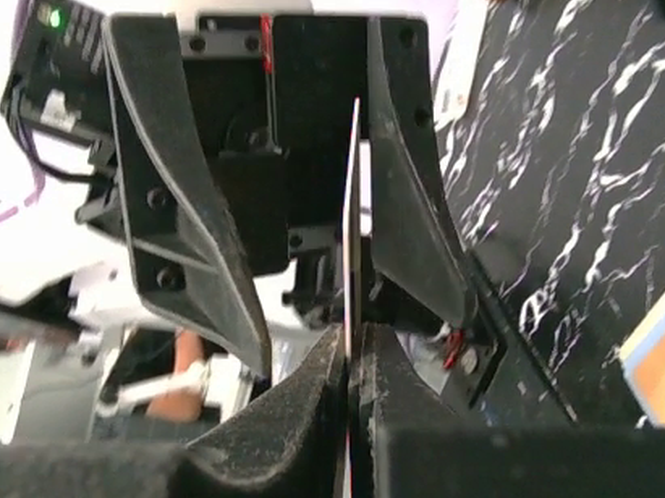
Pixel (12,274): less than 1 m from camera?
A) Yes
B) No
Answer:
A)
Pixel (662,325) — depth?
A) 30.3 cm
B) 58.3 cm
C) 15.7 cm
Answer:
A)
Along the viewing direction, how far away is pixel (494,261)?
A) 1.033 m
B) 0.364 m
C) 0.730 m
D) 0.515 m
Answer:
D)
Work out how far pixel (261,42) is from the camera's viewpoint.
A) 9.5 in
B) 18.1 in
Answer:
A)
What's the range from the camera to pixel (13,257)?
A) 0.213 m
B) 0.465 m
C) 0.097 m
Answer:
B)
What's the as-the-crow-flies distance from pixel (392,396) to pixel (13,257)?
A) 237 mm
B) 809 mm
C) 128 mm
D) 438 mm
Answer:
D)
